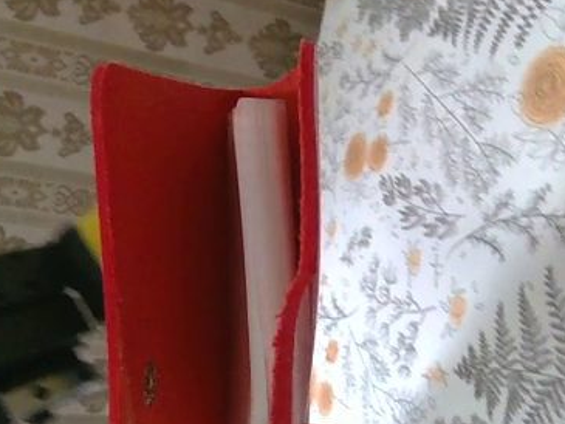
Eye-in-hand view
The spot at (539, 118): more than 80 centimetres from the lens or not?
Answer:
no
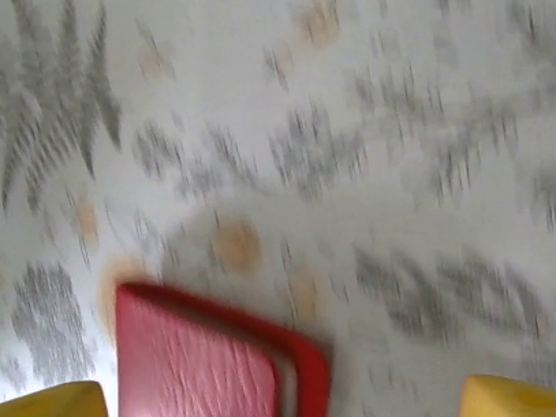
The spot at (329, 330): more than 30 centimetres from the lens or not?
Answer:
no
